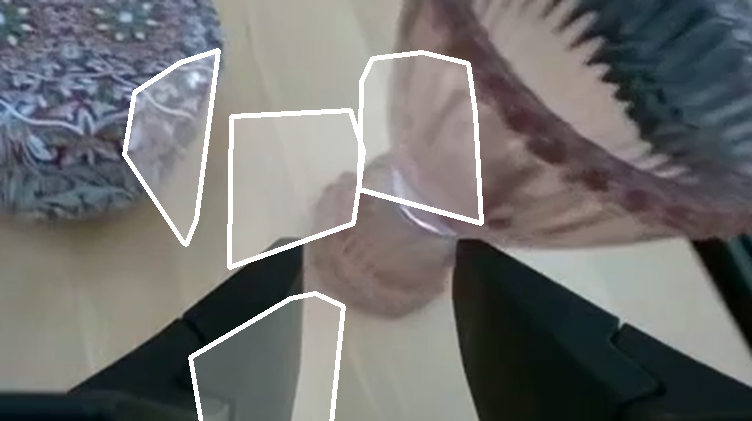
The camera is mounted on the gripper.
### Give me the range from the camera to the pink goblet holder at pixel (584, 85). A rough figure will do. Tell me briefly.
12 cm.

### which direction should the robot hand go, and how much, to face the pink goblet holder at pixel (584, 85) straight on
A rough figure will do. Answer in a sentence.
It needs 4 cm to the right and 3 cm up.

